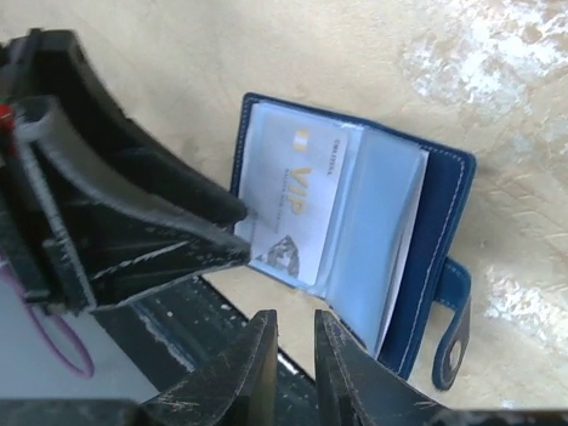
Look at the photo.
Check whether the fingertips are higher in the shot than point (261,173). No.
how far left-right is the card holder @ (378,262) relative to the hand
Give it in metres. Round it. For the card holder @ (378,262): 0.04 m right.
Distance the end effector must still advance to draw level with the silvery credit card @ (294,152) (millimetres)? 126 mm more.
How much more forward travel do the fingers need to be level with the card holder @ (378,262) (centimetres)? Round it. Approx. 6 cm.
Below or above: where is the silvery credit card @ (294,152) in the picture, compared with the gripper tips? The silvery credit card @ (294,152) appears above the gripper tips in the picture.
